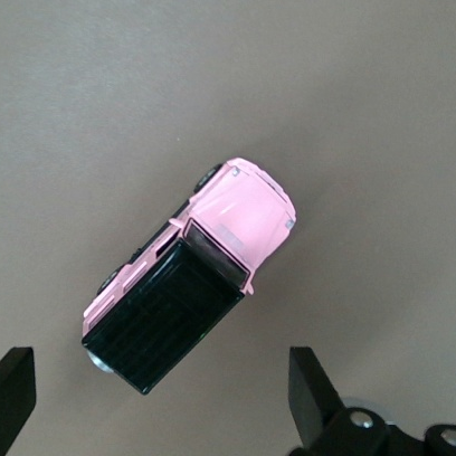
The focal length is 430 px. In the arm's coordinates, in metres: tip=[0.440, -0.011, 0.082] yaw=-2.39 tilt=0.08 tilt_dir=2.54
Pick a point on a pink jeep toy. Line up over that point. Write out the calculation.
Pink jeep toy: at (187, 277)
Spot straight below the gripper: (166, 312)
Error right in the image ≈ 0.011 m
Error up in the image ≈ 0.016 m
Image right, in the arm's axes = (cos(yaw), sin(yaw)) = (cos(-2.39), sin(-2.39)) = (-0.731, -0.683)
Image up, in the arm's axes = (-sin(yaw), cos(yaw)) = (0.683, -0.731)
Move = error right × image right + error up × image up = 0.011 × (-0.731, -0.683) + 0.016 × (0.683, -0.731) = (0.003, -0.019) m
New position = tip + move = (0.440, -0.011) + (0.003, -0.019) = (0.443, -0.030) m
Length of the move = √(0.003² + (-0.019)²) = 0.019 m
Lined up to begin with (within 0.02 m)? 0.019 < 0.02, so yes
